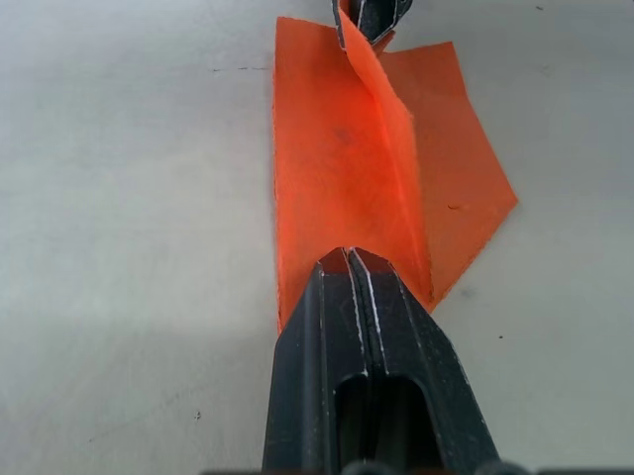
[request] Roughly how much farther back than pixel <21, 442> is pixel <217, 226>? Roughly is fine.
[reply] about 1 in
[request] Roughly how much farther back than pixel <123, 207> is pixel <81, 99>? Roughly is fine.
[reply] about 1 in
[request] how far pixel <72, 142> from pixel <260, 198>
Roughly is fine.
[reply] about 3 in
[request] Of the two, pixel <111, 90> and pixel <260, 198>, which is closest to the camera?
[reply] pixel <260, 198>
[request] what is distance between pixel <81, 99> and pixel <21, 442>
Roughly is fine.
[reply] about 5 in
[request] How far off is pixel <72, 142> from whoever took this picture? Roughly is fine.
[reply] about 5 in
